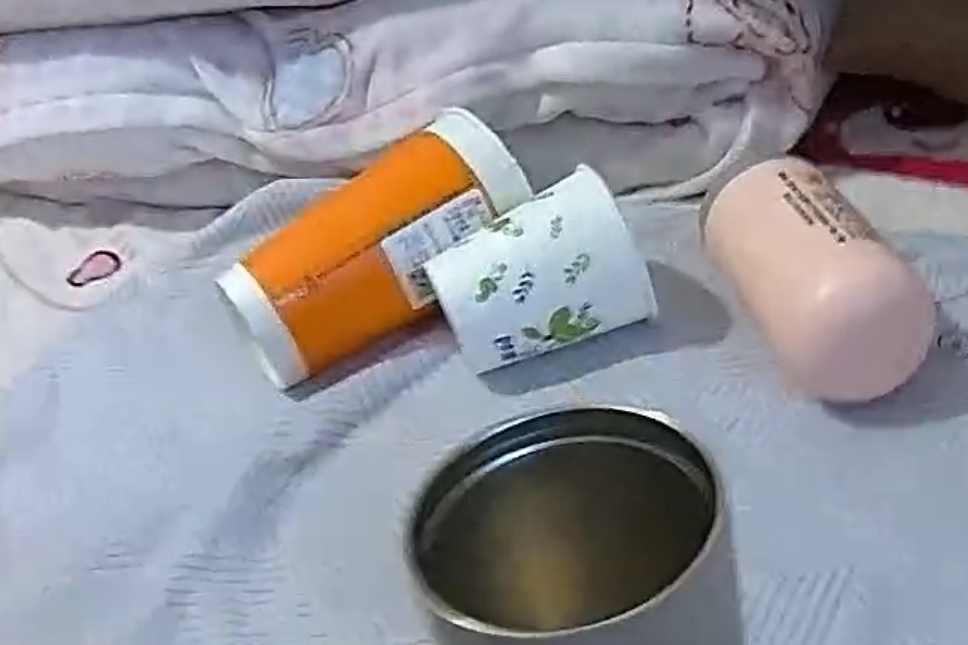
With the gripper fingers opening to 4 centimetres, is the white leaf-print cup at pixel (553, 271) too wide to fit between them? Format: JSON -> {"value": true}
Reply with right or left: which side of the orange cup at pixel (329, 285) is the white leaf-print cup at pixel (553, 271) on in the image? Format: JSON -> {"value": "right"}
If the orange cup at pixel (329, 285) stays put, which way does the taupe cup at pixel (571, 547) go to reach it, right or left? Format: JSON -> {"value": "left"}
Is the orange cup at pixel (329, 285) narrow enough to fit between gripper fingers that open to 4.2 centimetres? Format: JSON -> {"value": false}
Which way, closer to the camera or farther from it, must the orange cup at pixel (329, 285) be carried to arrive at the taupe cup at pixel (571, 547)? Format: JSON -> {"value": "closer"}
